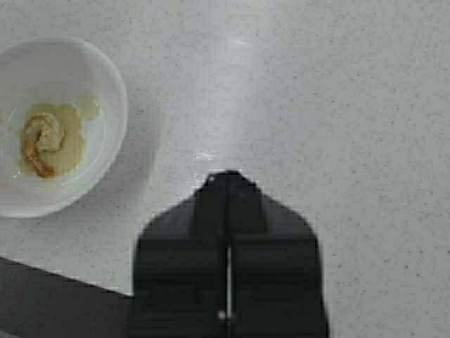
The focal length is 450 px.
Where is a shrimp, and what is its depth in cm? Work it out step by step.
Pixel: (43, 135)
Opposite edges: (34, 170), (48, 113)
Span in the image = √((48 - 34)² + (170 - 113)²) = 59 px
Actual span ≈ 4.8 cm
Depth = focal length · actual span / span in the image = 450 · 4.8 / 59 = 36.6 cm
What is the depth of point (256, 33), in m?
0.379
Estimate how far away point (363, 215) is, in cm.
33.4
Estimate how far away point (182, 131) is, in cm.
36.8
